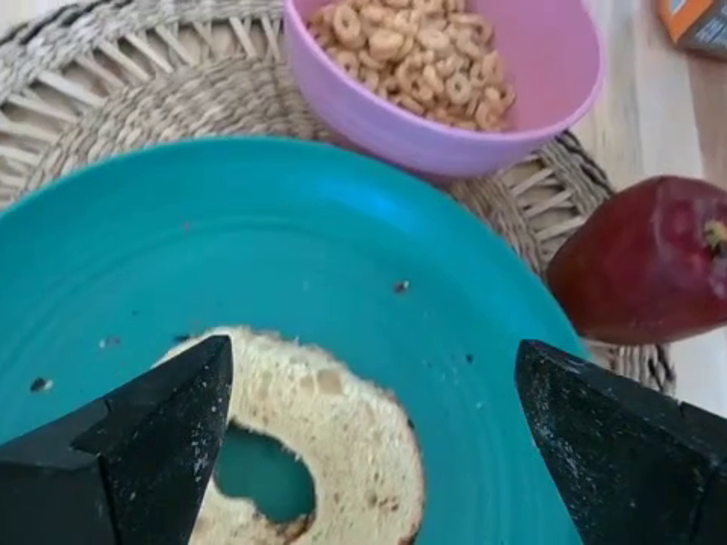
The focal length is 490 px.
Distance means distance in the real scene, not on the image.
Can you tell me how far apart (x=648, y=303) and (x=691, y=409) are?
131 millimetres

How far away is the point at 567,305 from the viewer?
0.23 m

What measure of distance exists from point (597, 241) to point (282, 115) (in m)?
0.16

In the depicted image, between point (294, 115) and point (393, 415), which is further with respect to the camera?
point (294, 115)

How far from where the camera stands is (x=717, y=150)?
0.35 meters

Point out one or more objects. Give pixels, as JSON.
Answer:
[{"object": "bread ring", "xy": [294, 439]}]

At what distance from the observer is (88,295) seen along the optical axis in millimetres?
183

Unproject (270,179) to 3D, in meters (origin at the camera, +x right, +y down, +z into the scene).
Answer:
(-0.040, -0.039, 0.207)

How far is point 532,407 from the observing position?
0.331ft

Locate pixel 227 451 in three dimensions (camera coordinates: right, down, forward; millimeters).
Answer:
(-46, 60, 162)

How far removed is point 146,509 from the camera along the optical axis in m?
0.07

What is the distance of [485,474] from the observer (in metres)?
0.20

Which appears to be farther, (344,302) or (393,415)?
(344,302)

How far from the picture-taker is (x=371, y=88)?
0.786 feet

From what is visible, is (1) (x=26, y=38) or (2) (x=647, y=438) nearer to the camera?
(2) (x=647, y=438)

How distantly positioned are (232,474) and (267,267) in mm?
86

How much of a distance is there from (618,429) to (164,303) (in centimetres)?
16.8

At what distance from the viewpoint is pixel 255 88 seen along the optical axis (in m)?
0.26
